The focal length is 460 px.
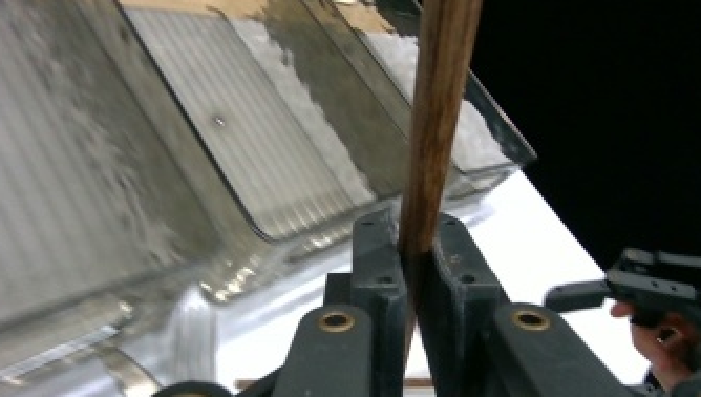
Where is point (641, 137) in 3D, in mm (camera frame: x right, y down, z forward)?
(677, -142, 1035)

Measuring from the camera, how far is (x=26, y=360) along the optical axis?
19.7 cm

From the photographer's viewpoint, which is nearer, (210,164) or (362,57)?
(210,164)

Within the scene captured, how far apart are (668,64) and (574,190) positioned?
347mm

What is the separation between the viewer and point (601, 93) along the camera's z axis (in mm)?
1066

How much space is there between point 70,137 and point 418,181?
10.18 inches

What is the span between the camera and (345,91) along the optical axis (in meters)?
0.37

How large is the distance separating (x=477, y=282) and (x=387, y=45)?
0.50 meters

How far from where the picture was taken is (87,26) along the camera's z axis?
233 mm

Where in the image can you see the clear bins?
(238, 143)

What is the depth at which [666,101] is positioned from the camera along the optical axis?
0.99 m

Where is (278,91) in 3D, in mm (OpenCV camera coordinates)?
(-63, -93, 404)

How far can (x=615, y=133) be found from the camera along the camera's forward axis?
1065 millimetres

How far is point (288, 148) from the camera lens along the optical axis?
0.37 metres

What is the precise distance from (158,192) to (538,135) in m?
1.14

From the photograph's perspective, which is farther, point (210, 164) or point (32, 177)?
point (32, 177)

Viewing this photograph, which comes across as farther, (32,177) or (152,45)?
(152,45)

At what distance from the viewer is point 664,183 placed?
102.7cm
